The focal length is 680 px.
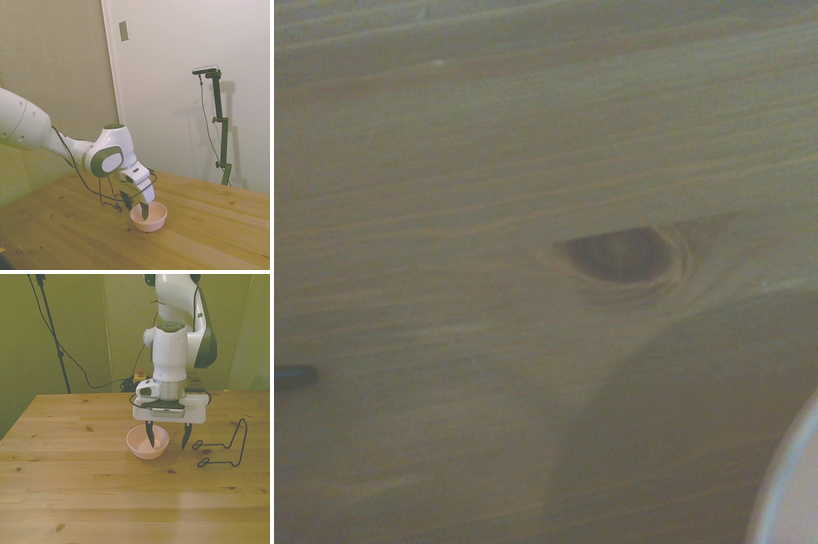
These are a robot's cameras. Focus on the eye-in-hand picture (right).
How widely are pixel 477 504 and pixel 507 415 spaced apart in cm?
2.2

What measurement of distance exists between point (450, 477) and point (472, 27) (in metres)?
0.117

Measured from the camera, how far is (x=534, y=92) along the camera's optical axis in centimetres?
18.2

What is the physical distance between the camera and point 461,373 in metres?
0.168

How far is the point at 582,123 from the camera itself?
0.180 meters

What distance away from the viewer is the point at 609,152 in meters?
0.178

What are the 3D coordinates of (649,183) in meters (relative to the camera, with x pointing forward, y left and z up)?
(0.176, -0.027, 0.023)

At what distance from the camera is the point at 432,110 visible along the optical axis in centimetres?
18.2

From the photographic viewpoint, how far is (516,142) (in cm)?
18.0

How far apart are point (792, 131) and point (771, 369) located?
0.203ft

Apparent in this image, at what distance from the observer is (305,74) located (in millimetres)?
186

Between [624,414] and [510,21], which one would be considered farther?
[510,21]

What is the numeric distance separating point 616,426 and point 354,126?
0.102m

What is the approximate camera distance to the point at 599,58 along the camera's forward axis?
18.4 cm

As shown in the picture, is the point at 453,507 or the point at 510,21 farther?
the point at 510,21

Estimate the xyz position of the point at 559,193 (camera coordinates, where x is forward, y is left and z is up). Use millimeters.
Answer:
(176, -3, 20)

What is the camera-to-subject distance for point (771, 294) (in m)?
0.169

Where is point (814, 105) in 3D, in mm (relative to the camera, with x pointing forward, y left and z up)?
(178, -70, 43)

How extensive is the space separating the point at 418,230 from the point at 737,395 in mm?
89

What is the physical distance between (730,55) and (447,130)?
7.7 cm
